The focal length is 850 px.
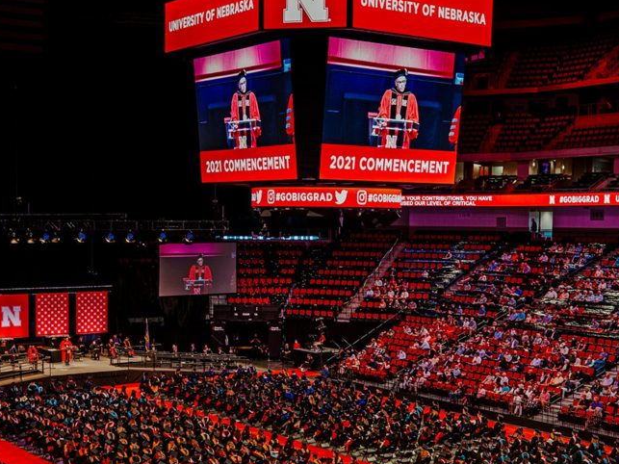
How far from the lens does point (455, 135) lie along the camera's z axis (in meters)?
26.9

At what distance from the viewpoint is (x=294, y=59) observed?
24761 mm

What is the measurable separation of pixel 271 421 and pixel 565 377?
1031cm

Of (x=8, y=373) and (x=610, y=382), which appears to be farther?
(x=8, y=373)

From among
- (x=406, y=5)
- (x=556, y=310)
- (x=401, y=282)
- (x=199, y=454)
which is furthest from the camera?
(x=401, y=282)

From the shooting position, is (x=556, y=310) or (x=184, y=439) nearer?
(x=184, y=439)

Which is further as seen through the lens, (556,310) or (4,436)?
(556,310)

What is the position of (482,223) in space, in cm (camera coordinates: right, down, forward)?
(943, -44, 4717)

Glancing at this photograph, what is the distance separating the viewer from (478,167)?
1952 inches

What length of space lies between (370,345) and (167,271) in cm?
1017

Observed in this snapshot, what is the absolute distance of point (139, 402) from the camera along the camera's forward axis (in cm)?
2604

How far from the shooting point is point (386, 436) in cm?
2342

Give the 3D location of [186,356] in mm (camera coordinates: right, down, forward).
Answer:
(-5673, 5737, 38985)

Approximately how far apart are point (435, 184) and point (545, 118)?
21.9 meters

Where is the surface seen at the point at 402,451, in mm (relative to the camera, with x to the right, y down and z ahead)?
(2553, 6004, 23484)

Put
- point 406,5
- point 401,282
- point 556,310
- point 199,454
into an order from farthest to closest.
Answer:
point 401,282 → point 556,310 → point 406,5 → point 199,454

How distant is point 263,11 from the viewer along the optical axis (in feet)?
78.9

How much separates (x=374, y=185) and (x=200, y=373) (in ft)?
42.3

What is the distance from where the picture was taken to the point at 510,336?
3302 centimetres

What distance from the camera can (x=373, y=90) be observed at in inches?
995

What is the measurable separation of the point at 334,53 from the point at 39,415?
14021 mm

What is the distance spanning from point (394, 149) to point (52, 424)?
1298 centimetres

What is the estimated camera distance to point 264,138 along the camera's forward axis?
25728 mm
